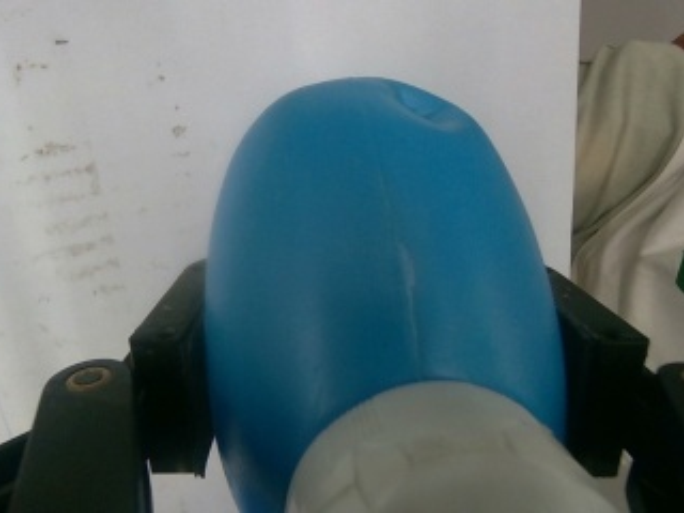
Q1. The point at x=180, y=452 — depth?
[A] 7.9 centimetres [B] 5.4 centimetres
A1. A

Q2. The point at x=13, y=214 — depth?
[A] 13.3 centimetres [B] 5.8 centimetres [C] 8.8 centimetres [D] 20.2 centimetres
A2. D

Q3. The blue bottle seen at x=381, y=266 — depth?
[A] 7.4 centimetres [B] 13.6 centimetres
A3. A

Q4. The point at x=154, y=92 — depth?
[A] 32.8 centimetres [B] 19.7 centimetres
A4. B

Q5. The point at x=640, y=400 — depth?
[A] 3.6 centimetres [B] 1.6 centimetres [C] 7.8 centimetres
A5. C

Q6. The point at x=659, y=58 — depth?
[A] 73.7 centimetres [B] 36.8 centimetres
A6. B

